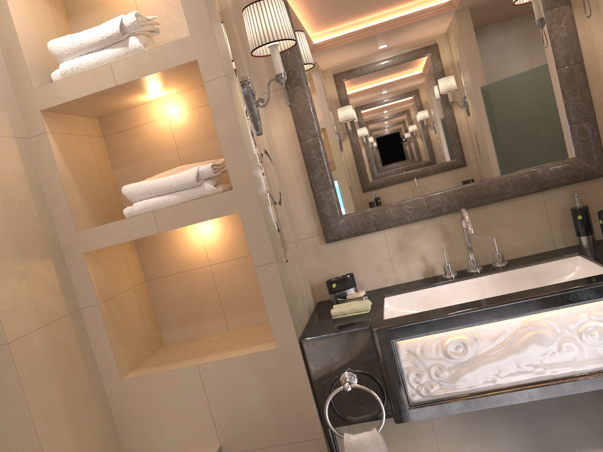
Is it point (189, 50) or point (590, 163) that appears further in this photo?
point (590, 163)

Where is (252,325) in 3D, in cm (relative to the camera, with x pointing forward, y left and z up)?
(221, 21, -42)

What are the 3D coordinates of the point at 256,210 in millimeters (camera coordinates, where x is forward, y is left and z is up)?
(1757, 152, 52)

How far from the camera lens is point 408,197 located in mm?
2140

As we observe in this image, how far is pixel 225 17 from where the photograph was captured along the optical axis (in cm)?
190

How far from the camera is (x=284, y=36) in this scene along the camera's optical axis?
6.05 ft

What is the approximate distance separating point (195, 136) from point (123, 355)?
35.8 inches

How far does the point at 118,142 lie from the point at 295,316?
107 centimetres

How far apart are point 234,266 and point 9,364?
0.90 m

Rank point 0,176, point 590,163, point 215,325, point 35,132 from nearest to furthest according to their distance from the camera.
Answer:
point 0,176 < point 35,132 < point 590,163 < point 215,325

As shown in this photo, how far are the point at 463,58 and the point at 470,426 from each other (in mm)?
1486

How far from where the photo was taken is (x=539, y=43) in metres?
1.99

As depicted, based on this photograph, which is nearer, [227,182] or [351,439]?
[351,439]

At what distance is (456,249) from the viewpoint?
7.06ft

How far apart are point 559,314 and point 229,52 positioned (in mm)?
1394

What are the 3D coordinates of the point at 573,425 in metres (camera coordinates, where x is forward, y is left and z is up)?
(2.08, -1.08, -0.80)

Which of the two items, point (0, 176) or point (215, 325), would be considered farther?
point (215, 325)

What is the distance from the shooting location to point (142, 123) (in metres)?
2.18

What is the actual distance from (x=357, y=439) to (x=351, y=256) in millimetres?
768

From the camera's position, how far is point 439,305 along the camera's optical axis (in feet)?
6.71

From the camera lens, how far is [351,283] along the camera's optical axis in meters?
2.15

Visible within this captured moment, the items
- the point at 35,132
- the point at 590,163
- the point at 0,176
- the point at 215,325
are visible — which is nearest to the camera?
the point at 0,176

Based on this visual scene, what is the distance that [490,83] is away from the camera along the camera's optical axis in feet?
6.68
